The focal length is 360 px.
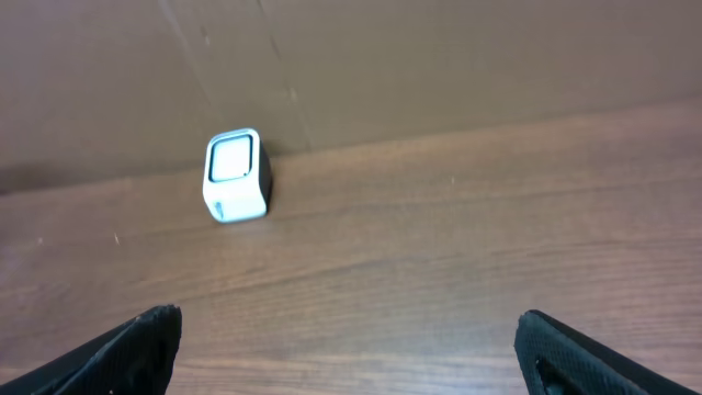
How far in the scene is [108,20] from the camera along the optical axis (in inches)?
20.87

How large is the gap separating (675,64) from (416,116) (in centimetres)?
36.8

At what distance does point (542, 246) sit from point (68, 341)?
60.9 cm

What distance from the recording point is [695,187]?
0.422 m

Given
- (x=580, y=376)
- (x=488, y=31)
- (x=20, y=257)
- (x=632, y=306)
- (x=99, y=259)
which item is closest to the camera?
(x=580, y=376)

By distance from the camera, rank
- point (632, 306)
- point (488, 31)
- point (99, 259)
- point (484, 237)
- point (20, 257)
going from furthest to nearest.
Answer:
point (20, 257), point (99, 259), point (488, 31), point (484, 237), point (632, 306)

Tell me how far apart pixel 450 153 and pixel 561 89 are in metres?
0.191

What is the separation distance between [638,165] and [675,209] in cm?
8.0

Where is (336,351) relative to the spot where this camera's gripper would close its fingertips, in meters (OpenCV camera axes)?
(-0.012, 0.131, 0.282)

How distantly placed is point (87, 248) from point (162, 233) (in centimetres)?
14.2

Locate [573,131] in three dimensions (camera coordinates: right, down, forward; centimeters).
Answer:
(34.5, -9.9, 54.1)

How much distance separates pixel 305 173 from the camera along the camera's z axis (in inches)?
23.98

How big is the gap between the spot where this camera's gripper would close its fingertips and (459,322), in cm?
31.4

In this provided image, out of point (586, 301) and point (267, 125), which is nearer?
point (586, 301)

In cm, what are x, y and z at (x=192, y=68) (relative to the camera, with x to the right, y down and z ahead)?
(-25.1, -20.5, 57.1)

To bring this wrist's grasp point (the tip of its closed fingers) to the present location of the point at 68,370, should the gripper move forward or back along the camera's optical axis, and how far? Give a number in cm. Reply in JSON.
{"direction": "back", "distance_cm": 3.5}

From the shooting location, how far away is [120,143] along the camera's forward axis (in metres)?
0.697

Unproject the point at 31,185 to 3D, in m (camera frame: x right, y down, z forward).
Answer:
(-0.731, -0.022, 0.813)

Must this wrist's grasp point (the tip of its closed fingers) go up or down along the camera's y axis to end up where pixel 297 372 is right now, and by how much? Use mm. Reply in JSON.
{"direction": "down", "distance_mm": 149}

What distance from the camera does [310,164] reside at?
0.626 metres

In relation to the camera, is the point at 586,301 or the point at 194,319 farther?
the point at 194,319

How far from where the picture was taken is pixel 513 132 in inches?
22.34

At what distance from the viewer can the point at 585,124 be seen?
21.44 inches

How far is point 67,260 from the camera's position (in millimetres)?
584

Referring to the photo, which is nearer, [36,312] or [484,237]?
[484,237]

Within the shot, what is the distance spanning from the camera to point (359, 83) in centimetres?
56.4
